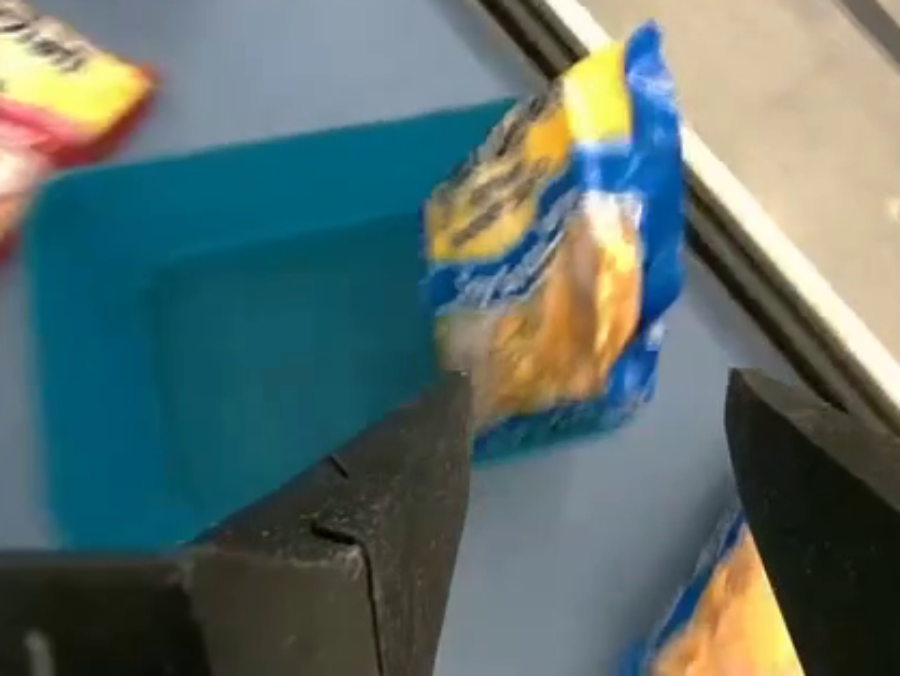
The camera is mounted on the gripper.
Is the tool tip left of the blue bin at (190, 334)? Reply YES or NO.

NO

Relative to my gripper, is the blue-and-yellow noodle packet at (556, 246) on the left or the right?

left

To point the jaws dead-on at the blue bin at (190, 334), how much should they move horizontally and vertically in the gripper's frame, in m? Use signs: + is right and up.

[-0.153, -0.059]

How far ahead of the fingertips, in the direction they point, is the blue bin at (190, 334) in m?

0.156

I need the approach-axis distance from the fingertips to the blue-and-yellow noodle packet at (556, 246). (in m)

0.106

